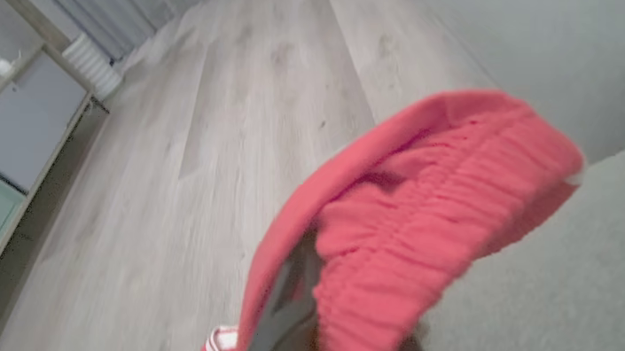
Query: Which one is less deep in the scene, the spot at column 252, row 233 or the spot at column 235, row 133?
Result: the spot at column 252, row 233
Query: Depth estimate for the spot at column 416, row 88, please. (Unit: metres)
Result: about 1.15 m
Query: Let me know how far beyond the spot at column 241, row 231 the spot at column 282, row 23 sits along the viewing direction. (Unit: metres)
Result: about 0.91 m
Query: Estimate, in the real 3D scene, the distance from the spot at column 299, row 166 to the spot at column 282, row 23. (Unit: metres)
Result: about 1.09 m
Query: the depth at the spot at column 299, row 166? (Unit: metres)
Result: about 1.21 m
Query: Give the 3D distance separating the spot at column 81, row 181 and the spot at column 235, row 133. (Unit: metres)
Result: about 1.04 m
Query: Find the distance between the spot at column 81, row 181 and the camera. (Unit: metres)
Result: about 2.14 m
